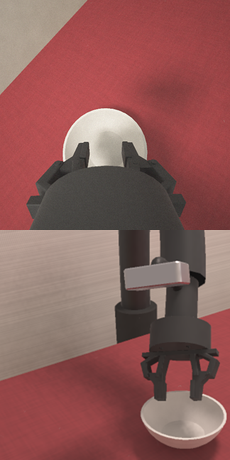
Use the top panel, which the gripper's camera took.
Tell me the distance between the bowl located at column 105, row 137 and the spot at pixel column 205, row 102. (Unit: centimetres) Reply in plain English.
My estimate is 15.0 cm.
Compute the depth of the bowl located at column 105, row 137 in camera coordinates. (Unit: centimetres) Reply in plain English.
Maybe 18.2 cm.
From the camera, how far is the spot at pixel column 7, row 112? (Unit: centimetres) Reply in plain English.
Around 22.2 cm.
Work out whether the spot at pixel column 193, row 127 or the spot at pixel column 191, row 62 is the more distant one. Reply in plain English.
The spot at pixel column 191, row 62 is deeper.
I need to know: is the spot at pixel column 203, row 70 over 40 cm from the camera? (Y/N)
N
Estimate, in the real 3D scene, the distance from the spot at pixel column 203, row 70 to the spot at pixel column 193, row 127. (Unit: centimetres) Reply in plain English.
Just about 9.3 cm.
